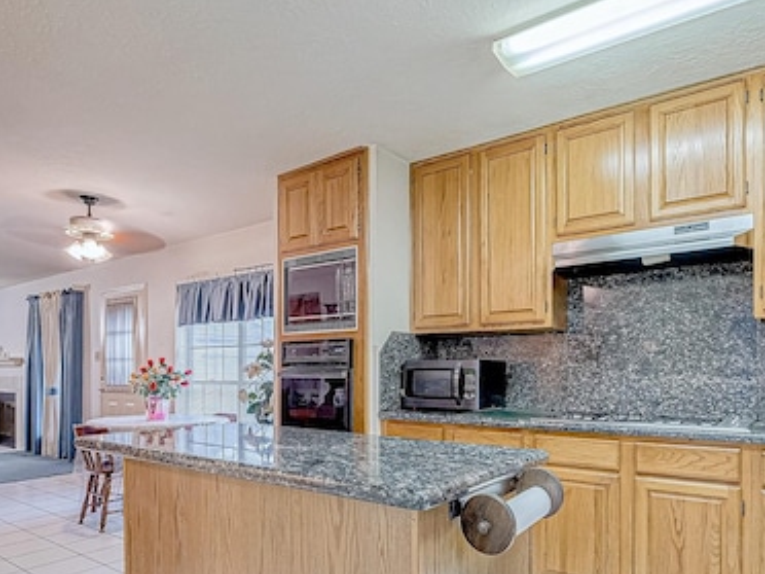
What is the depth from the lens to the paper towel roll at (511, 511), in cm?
120.1
